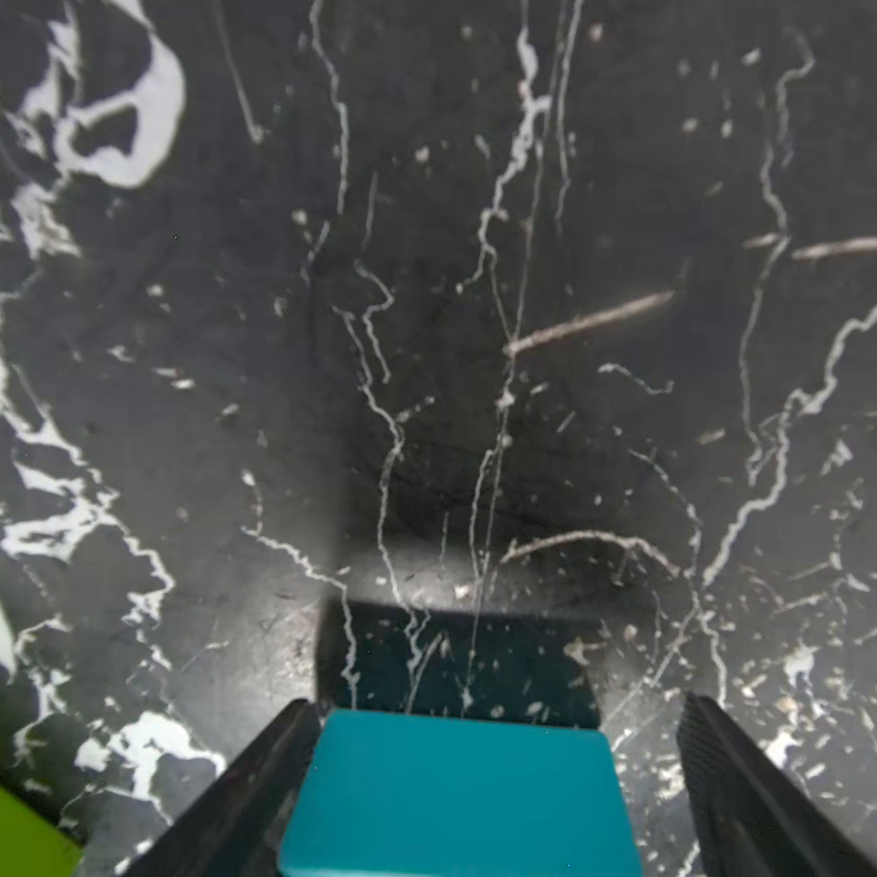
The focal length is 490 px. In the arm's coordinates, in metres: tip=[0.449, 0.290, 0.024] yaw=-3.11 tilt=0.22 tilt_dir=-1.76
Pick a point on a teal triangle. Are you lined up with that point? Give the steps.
Teal triangle: at (460, 797)
Spot straight below the gripper: (511, 722)
Error right in the image ~ -0.009 m
Error up in the image ~ -0.003 m
Image right, in the arm's axes = (cos(yaw), sin(yaw)) = (cos(-3.11), sin(-3.11)) = (-1.000, -0.032)
Image up, in the arm's axes = (-sin(yaw), cos(yaw)) = (0.032, -1.000)
Move = error right * image right + error up * image up = -0.009 * (-1.000, -0.032) + (-0.003) * (0.032, -1.000) = (0.009, 0.003) m
Goal = tip + move = (0.449, 0.290) + (0.009, 0.003) = (0.458, 0.293) m
Length of the move = sqrt(0.009**2 + 0.003**2) = 0.009 m
Lined up (within 0.02 m)? 0.009 < 0.02, so yes
